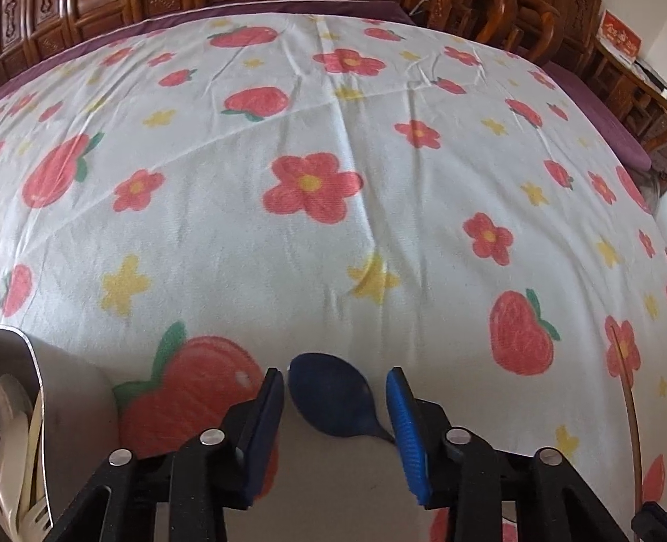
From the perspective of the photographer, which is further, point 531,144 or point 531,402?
point 531,144

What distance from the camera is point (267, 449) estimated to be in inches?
3.26

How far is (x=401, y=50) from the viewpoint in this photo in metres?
0.295

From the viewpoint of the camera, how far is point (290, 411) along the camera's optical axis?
120 mm

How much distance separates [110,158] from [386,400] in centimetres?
23.2

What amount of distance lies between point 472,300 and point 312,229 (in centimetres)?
9.0

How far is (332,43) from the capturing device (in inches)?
11.16

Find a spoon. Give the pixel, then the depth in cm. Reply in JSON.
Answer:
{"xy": [333, 400], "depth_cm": 12.2}

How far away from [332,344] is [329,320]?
11mm

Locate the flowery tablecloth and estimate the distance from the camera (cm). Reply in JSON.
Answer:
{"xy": [284, 235], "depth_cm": 15.8}

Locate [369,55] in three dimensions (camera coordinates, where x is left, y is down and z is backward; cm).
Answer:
(-3.6, -22.8, -27.6)

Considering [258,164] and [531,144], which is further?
[531,144]

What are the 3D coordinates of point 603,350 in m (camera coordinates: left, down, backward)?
(-0.179, 0.048, -0.149)

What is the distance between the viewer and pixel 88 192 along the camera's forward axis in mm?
161

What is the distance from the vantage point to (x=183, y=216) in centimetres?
15.8

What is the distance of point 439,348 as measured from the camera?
0.139 m

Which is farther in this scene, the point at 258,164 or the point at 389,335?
the point at 258,164

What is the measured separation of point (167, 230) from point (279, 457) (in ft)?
0.410

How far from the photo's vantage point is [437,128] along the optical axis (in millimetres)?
221
